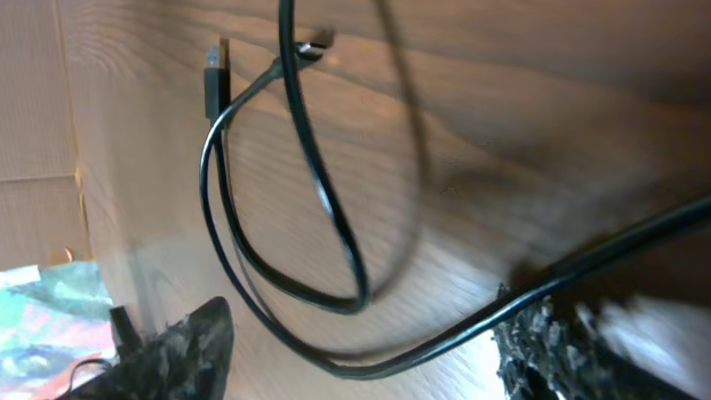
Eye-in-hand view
**Estimate the distance from the camera to the surface at [529, 285].
[A] 0.150 m
[B] 0.090 m
[C] 0.250 m
[D] 0.054 m**
B

**Tell me whether the surface at [607, 90] is closer to the camera than the surface at [81, 114].
[A] Yes
[B] No**
A

**So how far is the surface at [81, 114] from the surface at [596, 213]?
[A] 0.813 m
[B] 0.376 m**
A

**Is the surface at [596, 213] more distant from the camera than 0.13 m?
[A] Yes
[B] No**
B

